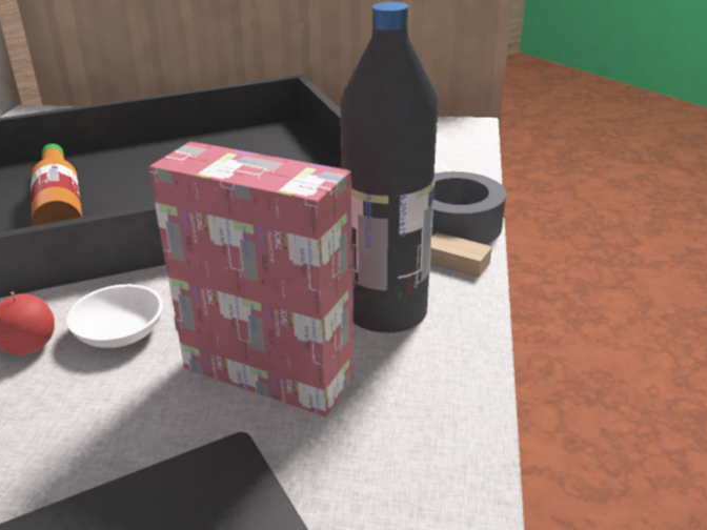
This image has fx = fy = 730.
Q: Determine the distance from the box @ (260, 270) to the bowl @ (115, 316).
[A] 0.087 m [B] 0.179 m [C] 0.258 m [D] 0.125 m
A: [C]
Q: How far is the bowl @ (115, 316) from me, looking through this camera?
[A] 0.768 m [B] 3.059 m [C] 6.103 m [D] 1.533 m
A: [A]
Q: Find the depth of the bottle @ (390, 175).
[A] 0.409 m [B] 1.041 m [C] 0.653 m
A: [C]
